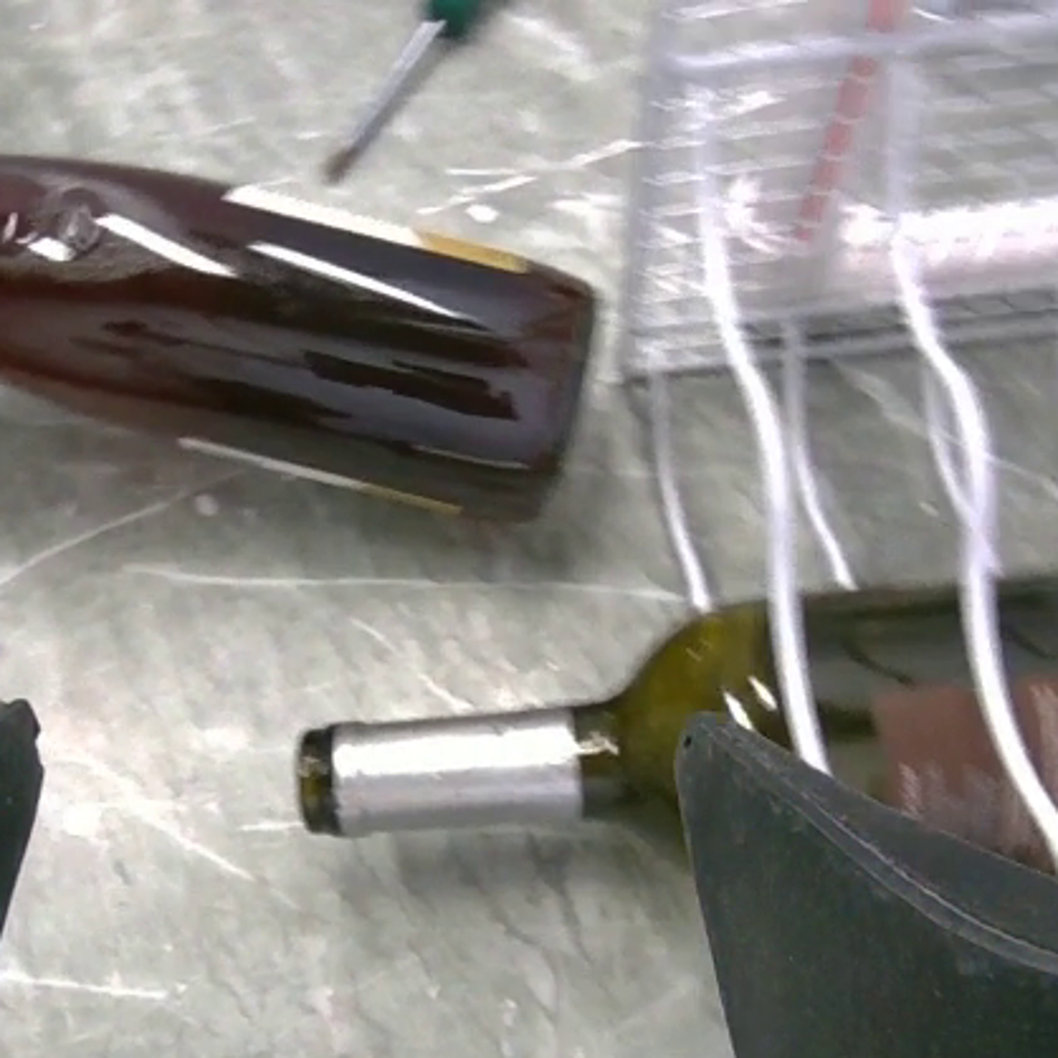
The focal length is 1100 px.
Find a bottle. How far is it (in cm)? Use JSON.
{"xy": [353, 353], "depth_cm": 28.1}
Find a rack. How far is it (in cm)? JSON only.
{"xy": [958, 178], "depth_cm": 32.1}
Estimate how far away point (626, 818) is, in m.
0.264
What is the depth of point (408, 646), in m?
0.337
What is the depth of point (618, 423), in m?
0.353
